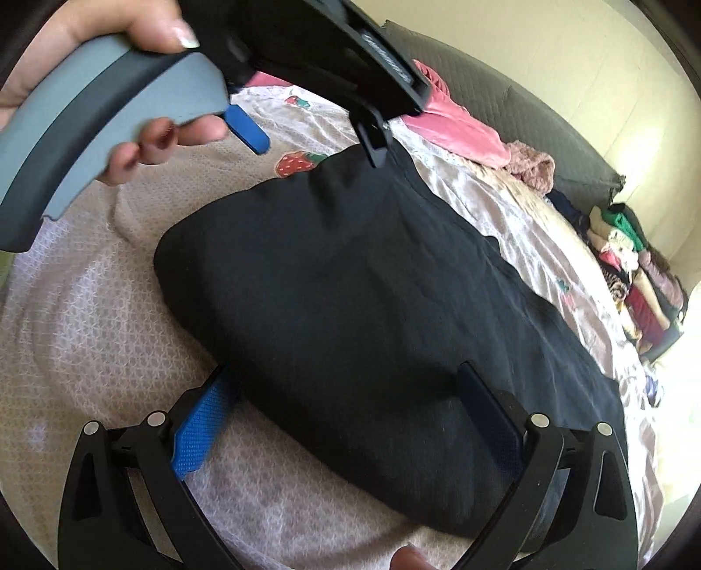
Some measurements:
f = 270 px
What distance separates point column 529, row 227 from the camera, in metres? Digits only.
0.372
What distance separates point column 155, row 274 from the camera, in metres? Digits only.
0.100
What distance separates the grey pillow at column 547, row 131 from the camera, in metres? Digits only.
1.213
